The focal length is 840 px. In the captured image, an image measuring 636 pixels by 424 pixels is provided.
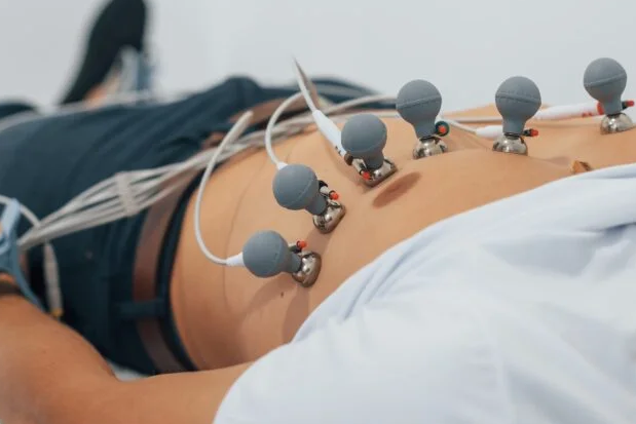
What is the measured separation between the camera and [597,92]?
0.68 meters

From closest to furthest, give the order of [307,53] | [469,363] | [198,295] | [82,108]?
1. [469,363]
2. [198,295]
3. [82,108]
4. [307,53]

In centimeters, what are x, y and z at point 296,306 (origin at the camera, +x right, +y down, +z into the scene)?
(-2, 7, 65)

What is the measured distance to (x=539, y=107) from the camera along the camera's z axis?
0.69 m

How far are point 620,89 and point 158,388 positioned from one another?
0.43m

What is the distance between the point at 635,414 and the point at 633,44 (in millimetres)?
557

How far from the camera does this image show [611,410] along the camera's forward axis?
49cm

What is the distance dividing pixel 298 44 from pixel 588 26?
61cm

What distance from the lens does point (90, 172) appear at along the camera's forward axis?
0.92 m

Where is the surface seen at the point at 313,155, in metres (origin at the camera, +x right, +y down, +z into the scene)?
(0.00, -0.05, 0.74)

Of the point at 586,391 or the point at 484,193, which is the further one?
the point at 484,193

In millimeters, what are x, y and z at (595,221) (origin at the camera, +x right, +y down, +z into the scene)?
(186, 6, 556)

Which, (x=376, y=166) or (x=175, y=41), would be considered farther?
(x=175, y=41)

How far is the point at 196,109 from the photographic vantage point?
35.8 inches

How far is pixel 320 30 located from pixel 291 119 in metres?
0.62

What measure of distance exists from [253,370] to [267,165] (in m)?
0.28

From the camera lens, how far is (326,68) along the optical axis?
54.8 inches

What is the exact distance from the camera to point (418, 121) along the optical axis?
65cm

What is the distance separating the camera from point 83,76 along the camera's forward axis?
144cm

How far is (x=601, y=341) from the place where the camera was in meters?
0.50

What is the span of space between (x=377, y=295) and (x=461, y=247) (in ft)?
0.23

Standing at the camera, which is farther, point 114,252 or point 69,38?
point 69,38

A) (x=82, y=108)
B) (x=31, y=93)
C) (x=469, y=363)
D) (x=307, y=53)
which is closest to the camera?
(x=469, y=363)
